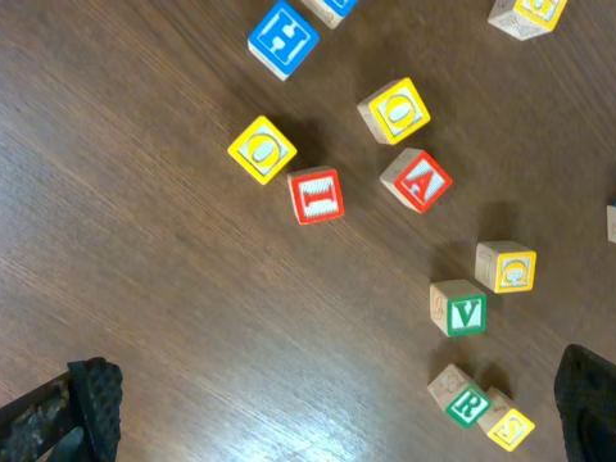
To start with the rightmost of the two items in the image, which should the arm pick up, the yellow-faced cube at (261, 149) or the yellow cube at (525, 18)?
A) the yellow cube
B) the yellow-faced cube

A

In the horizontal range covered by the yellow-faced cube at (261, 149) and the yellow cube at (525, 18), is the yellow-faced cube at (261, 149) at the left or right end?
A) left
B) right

A

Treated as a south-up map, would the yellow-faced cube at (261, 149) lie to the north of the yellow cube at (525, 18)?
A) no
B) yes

B

